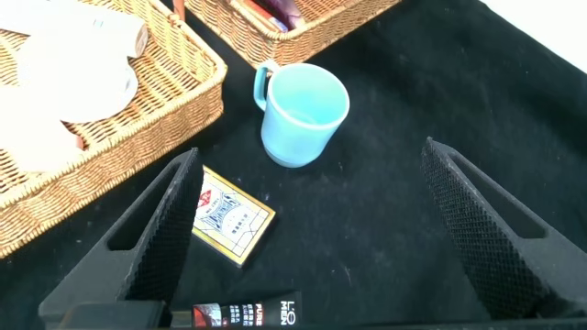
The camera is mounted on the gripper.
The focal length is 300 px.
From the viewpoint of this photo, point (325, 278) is 29.2 centimetres away.
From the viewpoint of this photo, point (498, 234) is 7.7 centimetres away.
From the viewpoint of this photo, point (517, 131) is 45.4 centimetres away.
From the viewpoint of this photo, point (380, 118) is 41.3 centimetres away.
